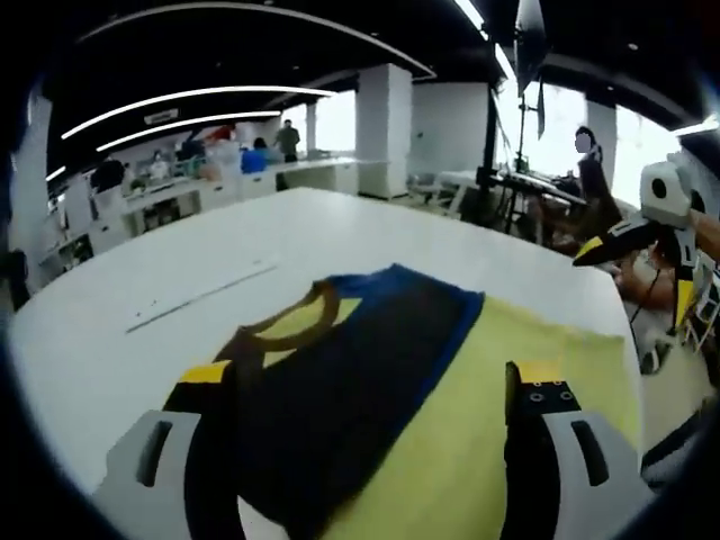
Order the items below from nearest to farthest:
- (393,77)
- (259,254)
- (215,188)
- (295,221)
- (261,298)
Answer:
1. (261,298)
2. (259,254)
3. (295,221)
4. (215,188)
5. (393,77)

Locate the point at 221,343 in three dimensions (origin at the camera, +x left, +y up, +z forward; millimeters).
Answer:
(162, -84, 213)

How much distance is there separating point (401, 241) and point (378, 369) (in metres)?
0.31

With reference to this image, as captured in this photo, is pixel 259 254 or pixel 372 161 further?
pixel 372 161

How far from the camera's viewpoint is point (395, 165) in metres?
3.88

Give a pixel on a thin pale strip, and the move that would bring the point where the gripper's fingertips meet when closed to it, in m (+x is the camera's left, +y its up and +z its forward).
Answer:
(203,298), offset (0.237, 0.004, 0.156)

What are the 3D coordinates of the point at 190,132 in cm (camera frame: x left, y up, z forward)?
(428.3, 319.6, 381.1)

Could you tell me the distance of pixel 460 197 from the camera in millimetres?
1916

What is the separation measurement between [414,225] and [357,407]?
0.46m

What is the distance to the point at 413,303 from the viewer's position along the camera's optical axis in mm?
279

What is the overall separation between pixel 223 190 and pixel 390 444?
2272 mm

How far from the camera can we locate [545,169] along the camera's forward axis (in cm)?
271.5

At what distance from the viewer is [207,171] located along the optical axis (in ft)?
5.75

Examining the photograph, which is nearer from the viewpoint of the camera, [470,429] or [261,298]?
[470,429]

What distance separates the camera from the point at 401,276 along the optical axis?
33.0 centimetres

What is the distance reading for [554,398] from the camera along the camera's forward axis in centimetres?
6.3

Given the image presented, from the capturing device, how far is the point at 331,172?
2729mm

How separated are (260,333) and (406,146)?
14.455 ft
